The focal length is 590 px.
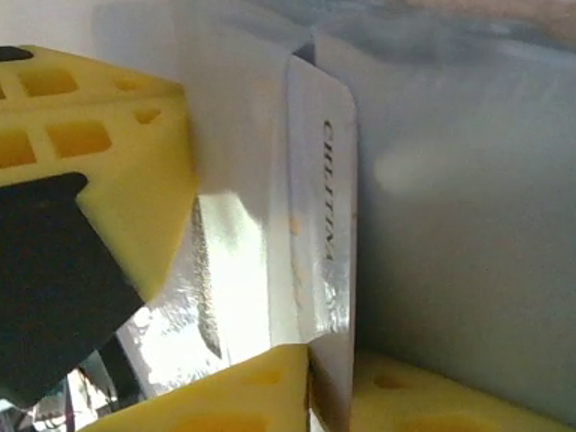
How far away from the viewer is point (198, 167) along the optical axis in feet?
0.411

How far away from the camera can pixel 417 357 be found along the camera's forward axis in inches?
3.37

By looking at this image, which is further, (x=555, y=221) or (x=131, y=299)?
(x=131, y=299)

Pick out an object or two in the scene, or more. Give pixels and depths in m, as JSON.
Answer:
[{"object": "pale credit card", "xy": [329, 194], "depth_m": 0.081}]

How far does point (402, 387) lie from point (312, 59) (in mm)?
46

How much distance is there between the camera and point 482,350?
0.248 feet

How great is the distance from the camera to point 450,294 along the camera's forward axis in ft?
0.250

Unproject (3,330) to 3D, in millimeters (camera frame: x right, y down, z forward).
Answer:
(-50, 20, 108)

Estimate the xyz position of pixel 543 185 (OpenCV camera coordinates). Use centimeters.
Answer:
(2.7, -0.3, 6.1)

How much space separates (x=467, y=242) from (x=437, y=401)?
0.020m

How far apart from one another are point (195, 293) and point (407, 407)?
0.101 metres

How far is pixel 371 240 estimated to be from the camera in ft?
0.276

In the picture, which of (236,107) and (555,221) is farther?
(236,107)

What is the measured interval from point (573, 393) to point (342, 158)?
0.039m

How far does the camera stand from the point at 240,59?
3.76 inches

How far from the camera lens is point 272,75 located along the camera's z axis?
0.087 meters

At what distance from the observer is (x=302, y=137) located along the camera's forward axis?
0.083 meters

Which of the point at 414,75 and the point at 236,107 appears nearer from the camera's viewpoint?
the point at 414,75
